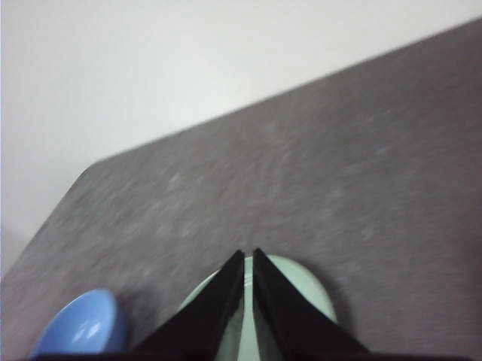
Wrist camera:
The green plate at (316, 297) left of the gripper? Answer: No.
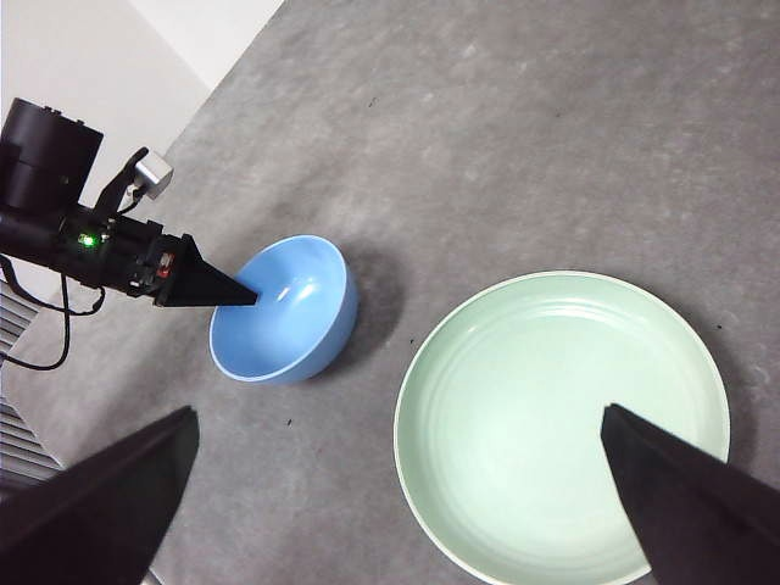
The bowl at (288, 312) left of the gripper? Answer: Yes.
